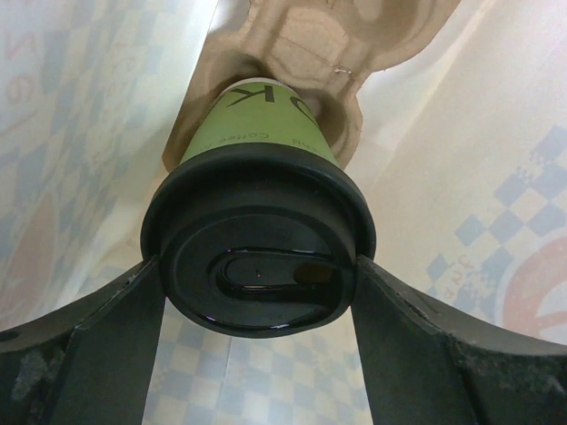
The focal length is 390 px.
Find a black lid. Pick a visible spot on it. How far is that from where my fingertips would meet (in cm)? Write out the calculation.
Where the fingertips would meet: at (257, 260), depth: about 14.9 cm
Black lid: at (259, 232), depth: about 13.3 cm
Ahead = object depth - fingertip depth = 13.3 - 14.9 = -1.6 cm
Right of the fingertips: about 0.1 cm
Down from the fingertips: about -1.1 cm
Distance = sqrt(ahead^2 + right^2 + down^2) = sqrt((-1.6)^2 + 0.1^2 + (-1.1)^2) = 1.9 cm
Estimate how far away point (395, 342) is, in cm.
9.7
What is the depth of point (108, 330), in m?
0.092
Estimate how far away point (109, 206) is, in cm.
26.8
